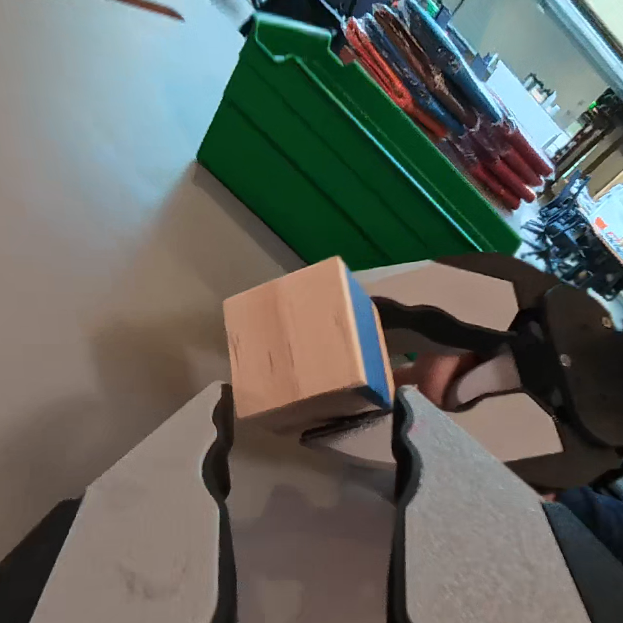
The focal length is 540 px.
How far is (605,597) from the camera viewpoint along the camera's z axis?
0.223ft

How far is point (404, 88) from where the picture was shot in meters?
1.716

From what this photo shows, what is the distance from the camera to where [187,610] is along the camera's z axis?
66 mm

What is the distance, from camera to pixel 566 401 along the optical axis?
0.681 ft

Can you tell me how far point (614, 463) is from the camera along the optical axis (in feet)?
0.673

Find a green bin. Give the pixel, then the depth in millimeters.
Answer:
(319, 158), 421 millimeters

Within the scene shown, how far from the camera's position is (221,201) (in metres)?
0.436

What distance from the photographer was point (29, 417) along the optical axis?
19.6cm
